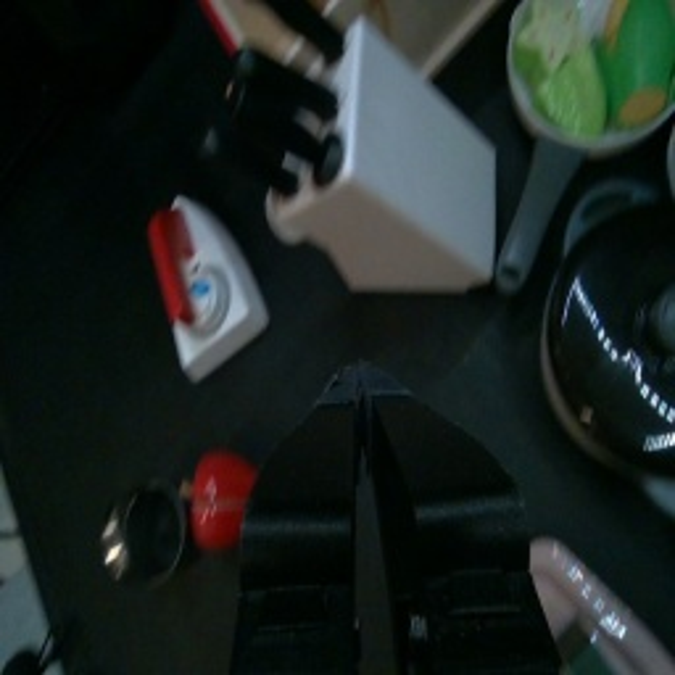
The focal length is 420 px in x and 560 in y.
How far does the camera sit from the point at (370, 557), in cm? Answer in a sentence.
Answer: The point at (370, 557) has a depth from the camera of 30.2 centimeters.
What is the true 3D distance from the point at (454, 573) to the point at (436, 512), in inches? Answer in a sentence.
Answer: The distance of the point at (454, 573) from the point at (436, 512) is about 0.3 inches.
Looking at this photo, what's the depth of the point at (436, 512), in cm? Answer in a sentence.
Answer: The camera is separated from the point at (436, 512) by 7.2 centimeters.
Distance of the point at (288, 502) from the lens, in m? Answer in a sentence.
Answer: The depth of the point at (288, 502) is 0.075 meters.
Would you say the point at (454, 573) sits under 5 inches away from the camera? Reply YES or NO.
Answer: YES
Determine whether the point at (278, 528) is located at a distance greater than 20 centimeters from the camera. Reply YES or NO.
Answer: NO
